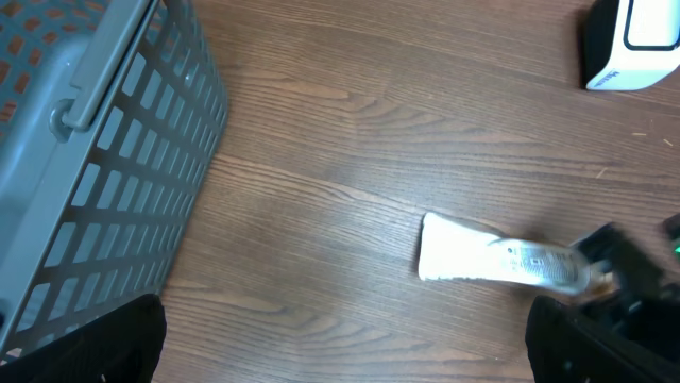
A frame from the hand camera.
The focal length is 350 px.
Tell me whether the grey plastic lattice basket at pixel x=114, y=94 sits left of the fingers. Yes.
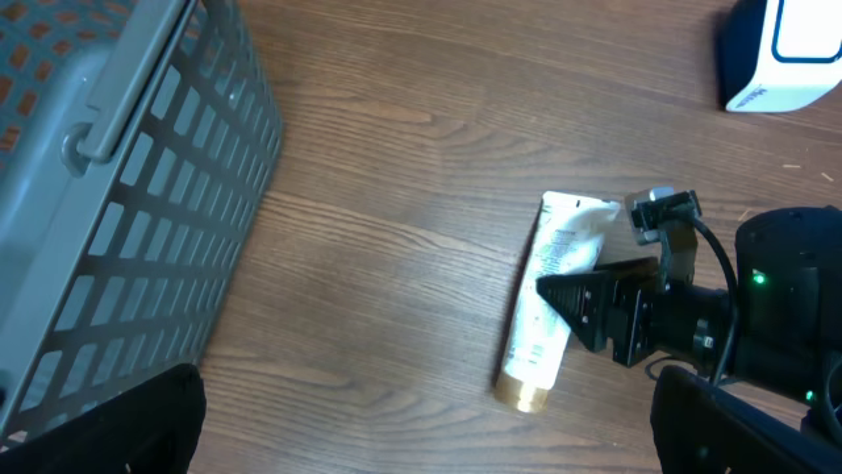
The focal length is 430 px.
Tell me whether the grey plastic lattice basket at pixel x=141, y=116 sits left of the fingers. Yes.
